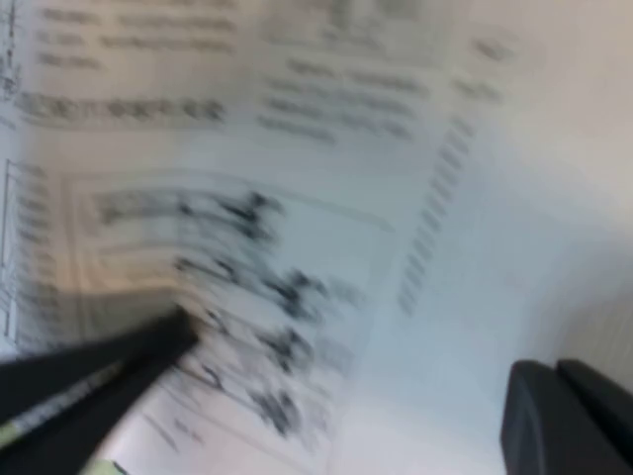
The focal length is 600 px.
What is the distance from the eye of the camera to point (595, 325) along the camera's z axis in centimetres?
13.5

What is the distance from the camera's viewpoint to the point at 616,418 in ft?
0.309

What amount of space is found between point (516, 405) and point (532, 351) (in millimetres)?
33

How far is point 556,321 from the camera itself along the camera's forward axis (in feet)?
0.451

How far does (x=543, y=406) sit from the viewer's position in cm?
9.8

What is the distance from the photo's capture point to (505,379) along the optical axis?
0.141 m

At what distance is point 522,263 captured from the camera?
5.34 inches

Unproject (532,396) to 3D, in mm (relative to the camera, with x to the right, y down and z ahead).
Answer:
(37, 25, 102)

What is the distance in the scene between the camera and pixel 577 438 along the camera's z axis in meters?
0.088

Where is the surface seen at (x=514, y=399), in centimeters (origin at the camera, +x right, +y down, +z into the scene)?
(3.8, 2.8, 11.4)

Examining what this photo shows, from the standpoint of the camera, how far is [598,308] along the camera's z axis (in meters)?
0.134

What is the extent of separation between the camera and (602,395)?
0.332 ft

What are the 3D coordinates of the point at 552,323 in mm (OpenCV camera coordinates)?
(54, 17, 138)
